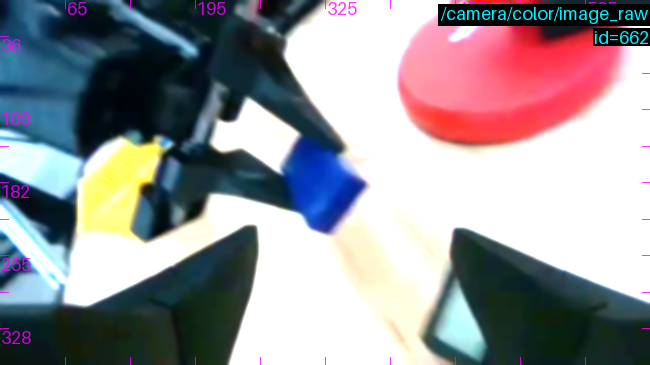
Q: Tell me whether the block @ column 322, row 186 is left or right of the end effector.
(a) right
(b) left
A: (b) left
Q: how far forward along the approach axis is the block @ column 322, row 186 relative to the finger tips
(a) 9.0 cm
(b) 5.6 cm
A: (b) 5.6 cm
